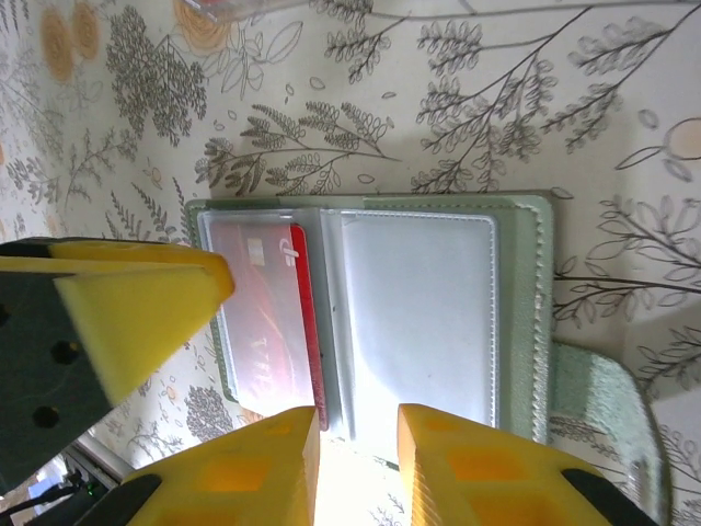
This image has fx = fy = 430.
The side-to-side move that centers the gripper on the red credit card at pixel <268, 312> is 3.5 cm to the left.
Measured along the approach axis, the fingertips are short of the red credit card at pixel <268, 312> by 7.9 cm.
